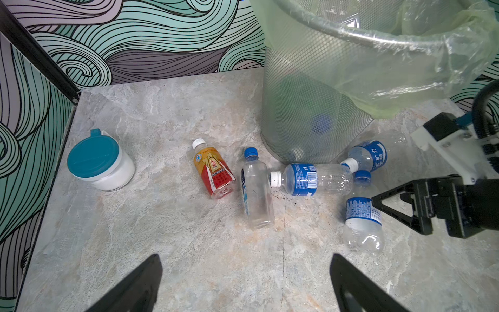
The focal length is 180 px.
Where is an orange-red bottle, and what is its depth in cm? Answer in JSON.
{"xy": [214, 170], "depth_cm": 34.4}
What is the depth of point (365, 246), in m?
0.301
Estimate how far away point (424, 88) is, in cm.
19.1
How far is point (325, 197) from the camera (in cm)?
38.7
